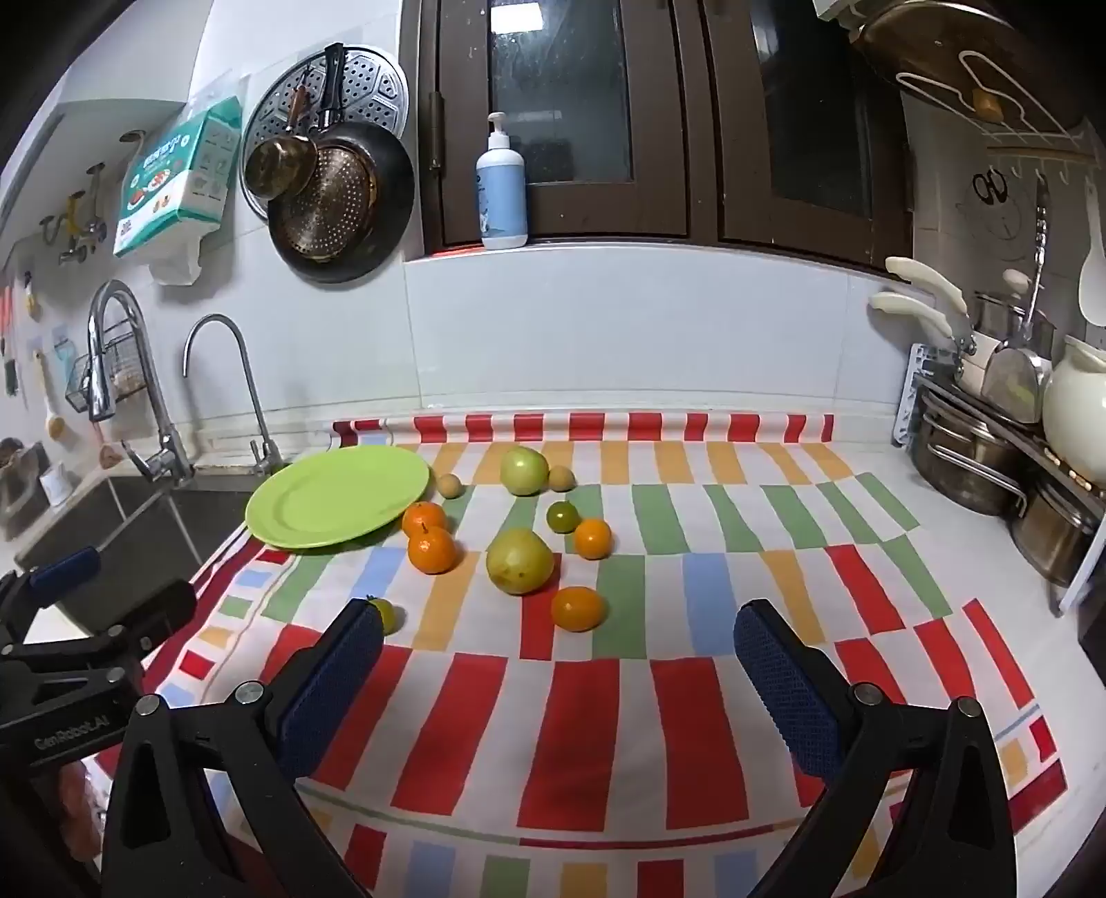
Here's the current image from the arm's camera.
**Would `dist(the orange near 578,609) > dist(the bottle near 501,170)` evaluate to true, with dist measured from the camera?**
no

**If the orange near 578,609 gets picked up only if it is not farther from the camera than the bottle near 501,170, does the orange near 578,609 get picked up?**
yes

